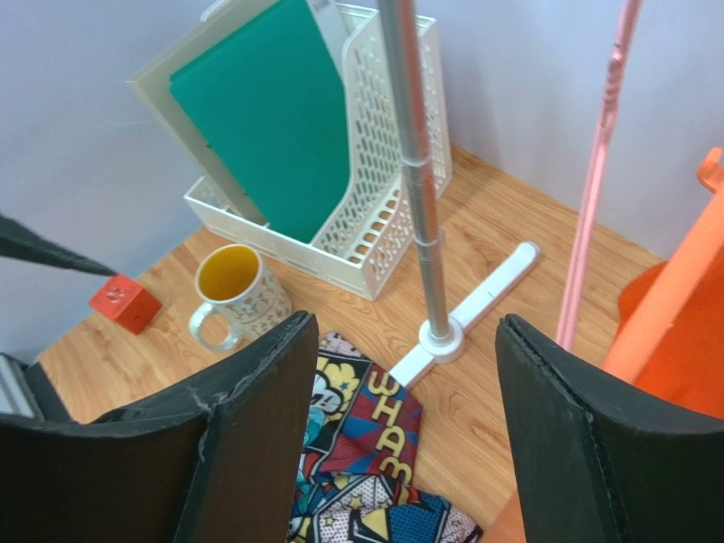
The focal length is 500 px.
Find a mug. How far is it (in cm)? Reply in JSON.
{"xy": [255, 313], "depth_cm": 63.7}
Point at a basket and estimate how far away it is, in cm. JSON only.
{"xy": [364, 226], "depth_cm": 77.1}
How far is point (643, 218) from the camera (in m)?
0.651
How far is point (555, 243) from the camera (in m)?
0.717
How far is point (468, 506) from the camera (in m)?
0.544
